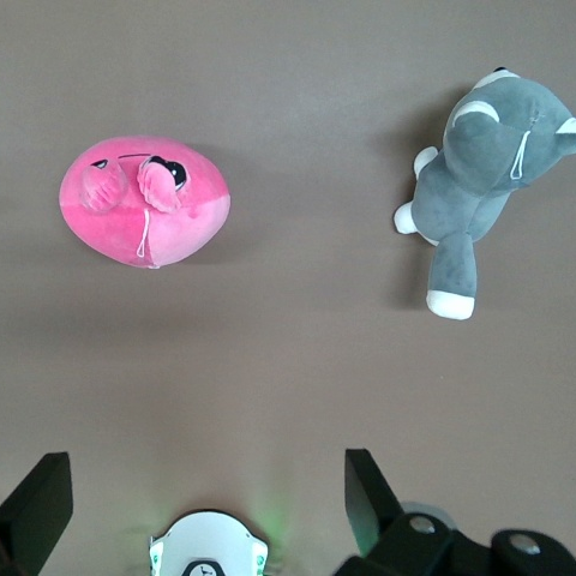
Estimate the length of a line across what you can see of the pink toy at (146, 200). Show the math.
Physical span: about 16.9 cm
Edge pixels: (72, 164), (214, 234)
Apparent span = sqrt((214 - 72)^2 + (234 - 164)^2) = 158 px
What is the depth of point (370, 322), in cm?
64.9
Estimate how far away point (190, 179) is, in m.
0.454
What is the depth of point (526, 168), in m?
0.457
